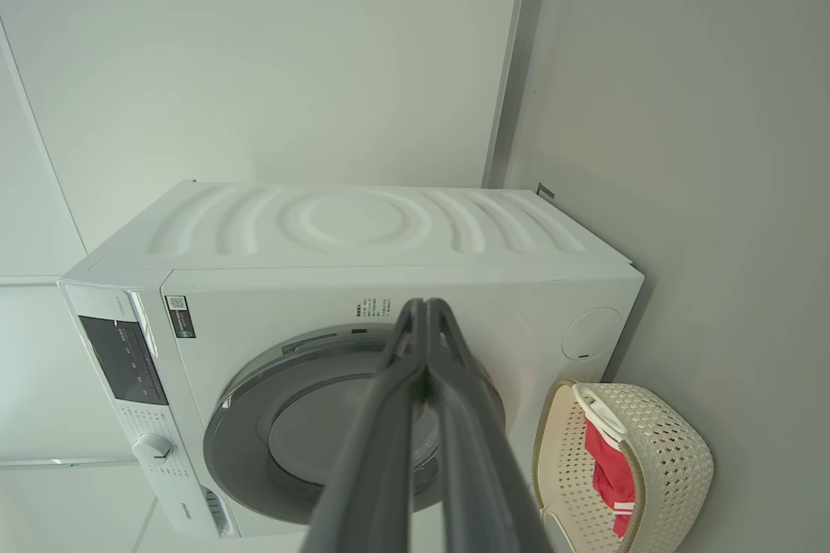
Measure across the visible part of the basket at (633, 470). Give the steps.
Real size ≈ 27.5 cm
Opposite edges: (533, 463), (711, 477)
Size in pixels = √((711 - 533)² + (477 - 463)²) = 179 px
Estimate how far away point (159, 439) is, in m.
0.591
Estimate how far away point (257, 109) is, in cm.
86.7
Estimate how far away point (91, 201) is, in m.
0.925
